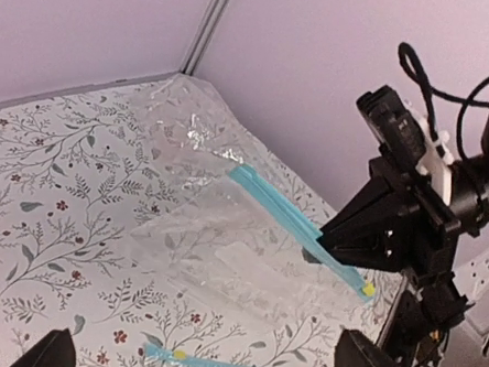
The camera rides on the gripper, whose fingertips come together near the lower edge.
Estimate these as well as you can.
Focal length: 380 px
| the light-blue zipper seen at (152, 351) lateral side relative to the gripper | Left. |
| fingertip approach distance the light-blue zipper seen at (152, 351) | 7.9 in. |
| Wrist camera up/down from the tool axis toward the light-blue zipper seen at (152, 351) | Down. |
